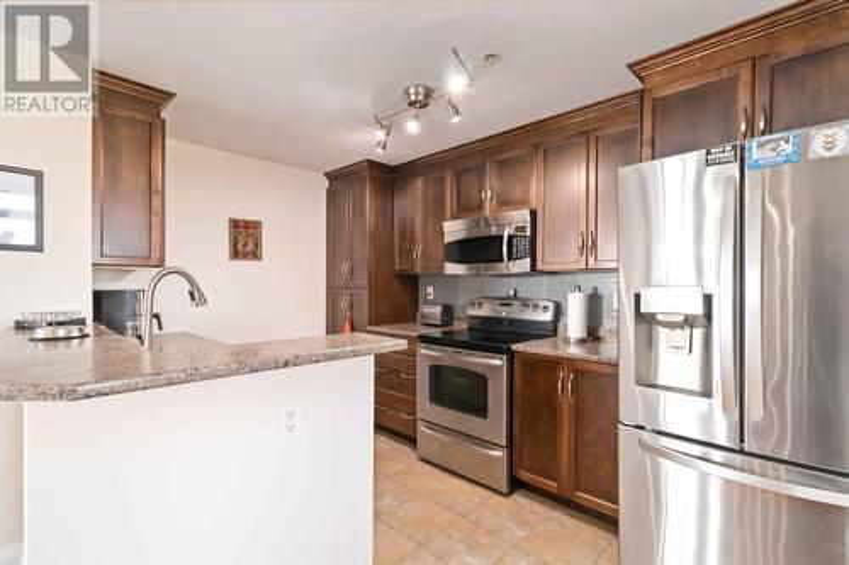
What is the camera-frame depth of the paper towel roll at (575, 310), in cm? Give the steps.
Opposite edges: (577, 285), (576, 342)
Physical span across the view ~ 36.0 cm
Apparent span = sqrt((577 - 576)**2 + (342 - 285)**2) = 57 px
Focal length ~ 410 px
Depth = focal length * physical span / apparent span = 410 * 36.0 / 57 = 258.9 cm
